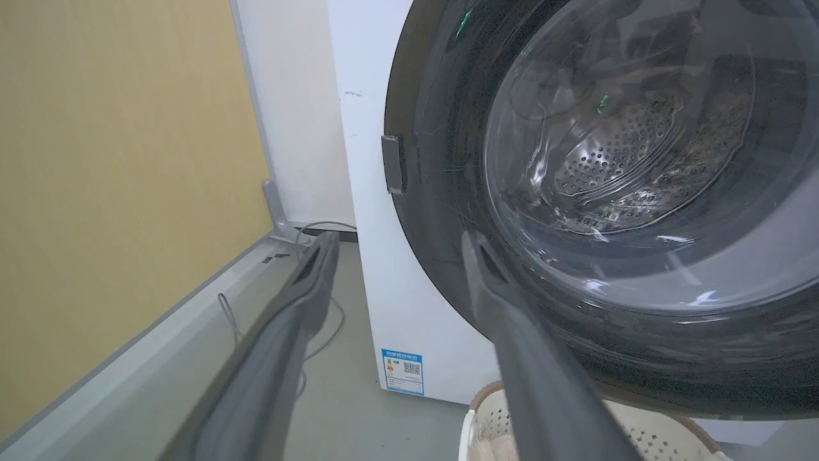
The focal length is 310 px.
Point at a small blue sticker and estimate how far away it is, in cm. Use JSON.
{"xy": [402, 371], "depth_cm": 53.5}
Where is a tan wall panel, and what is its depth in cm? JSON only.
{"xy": [127, 160], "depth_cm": 61.6}
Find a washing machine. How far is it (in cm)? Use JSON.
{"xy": [384, 288], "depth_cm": 45.2}
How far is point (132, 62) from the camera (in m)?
0.591
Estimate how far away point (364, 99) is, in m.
0.328
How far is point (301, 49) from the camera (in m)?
0.841
